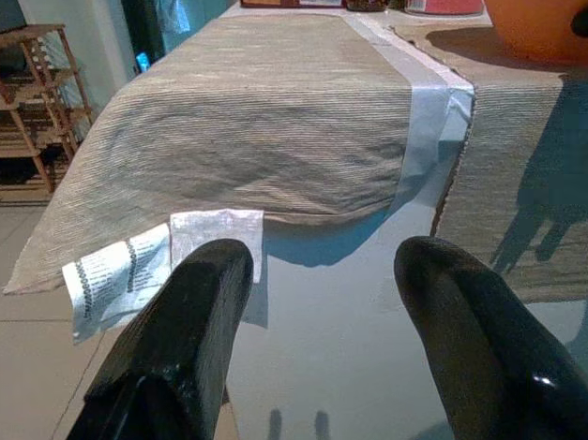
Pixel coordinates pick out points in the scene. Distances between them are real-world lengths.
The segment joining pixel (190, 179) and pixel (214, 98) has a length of 6 centimetres.
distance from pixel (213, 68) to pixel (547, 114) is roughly 21 centimetres
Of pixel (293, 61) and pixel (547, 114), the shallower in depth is pixel (547, 114).
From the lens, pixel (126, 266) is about 25 centimetres away.
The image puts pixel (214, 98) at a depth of 22 centimetres.
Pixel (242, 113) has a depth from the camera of 22 centimetres.
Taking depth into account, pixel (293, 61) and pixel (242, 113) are 8 centimetres apart.
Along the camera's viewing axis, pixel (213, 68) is 25 centimetres out.
